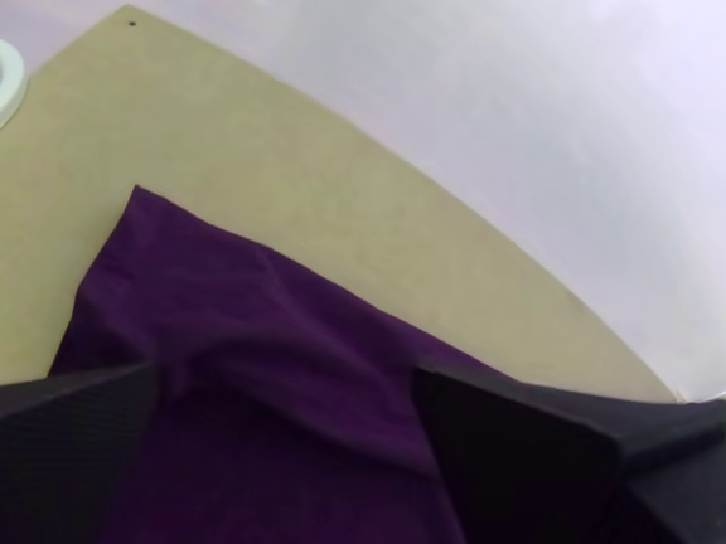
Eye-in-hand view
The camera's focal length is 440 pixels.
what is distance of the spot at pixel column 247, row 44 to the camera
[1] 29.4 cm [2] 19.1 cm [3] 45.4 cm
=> [3] 45.4 cm
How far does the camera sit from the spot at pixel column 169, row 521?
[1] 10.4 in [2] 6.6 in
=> [2] 6.6 in
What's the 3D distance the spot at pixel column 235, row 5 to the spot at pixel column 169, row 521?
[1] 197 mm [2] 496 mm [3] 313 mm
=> [2] 496 mm
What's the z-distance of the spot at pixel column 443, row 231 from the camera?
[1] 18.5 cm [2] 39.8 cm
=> [2] 39.8 cm
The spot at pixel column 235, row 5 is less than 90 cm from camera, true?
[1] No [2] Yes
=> [2] Yes
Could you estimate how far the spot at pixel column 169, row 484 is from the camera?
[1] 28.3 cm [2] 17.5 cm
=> [2] 17.5 cm
